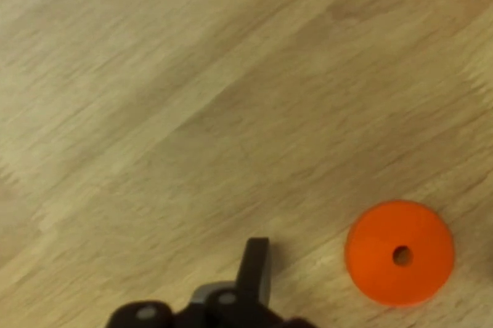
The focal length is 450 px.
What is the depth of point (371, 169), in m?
0.163
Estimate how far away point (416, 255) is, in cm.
15.3
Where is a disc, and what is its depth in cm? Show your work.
Location: (377, 256)
Endpoints: (361, 215), (438, 291)
Size in pixels = √((438 − 361)² + (291 − 215)²) = 108 px
Actual size ≈ 3.7 cm
Depth = focal length × actual size ÷ size in pixels = 450 × 3.7 ÷ 108 = 15.4 cm
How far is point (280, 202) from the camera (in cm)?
16.4
